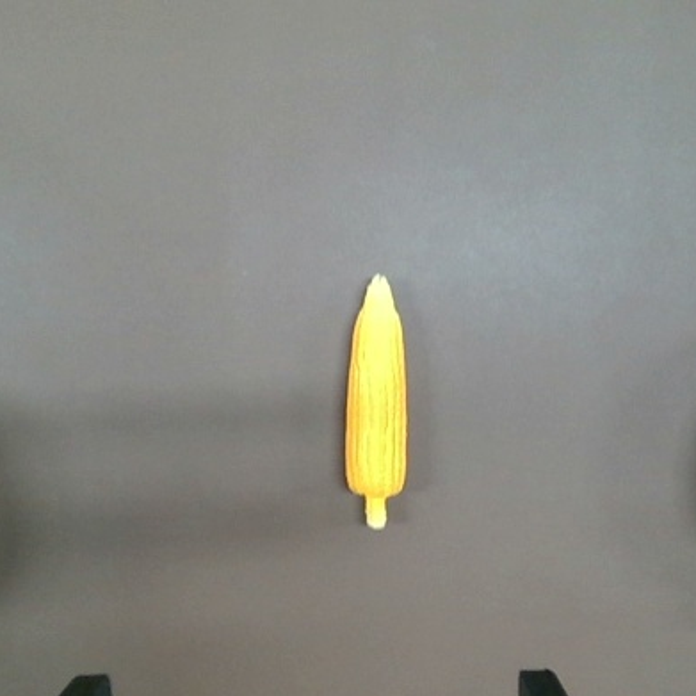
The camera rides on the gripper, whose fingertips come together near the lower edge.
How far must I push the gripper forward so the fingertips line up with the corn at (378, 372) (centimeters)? Roughly 39.6 centimeters ahead of the tips.
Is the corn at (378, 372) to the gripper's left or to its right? Right, I think.
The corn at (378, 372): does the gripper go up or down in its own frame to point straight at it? It's up.
